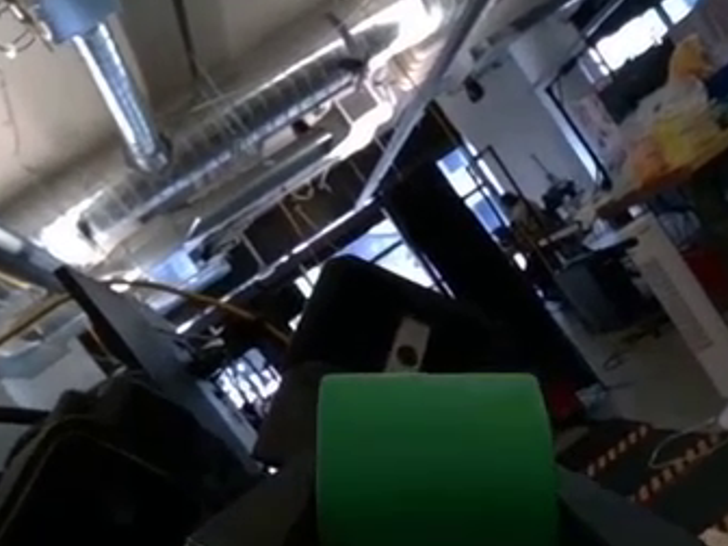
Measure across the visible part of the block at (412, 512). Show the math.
Real span: about 3.1 cm
Edge pixels: (317, 512), (557, 512)
Apparent span = 557 - 317 = 240 px
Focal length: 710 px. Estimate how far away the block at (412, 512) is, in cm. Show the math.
Depth = focal length * real span / apparent span = 710 * 3.1 / 240 = 9.2 cm
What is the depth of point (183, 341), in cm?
111.9
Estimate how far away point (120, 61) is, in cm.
329.4
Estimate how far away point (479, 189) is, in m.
5.217
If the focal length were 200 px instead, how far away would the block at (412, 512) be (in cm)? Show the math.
Depth = focal length * real span / apparent span = 200 * 3.1 / 240 = 2.6 cm
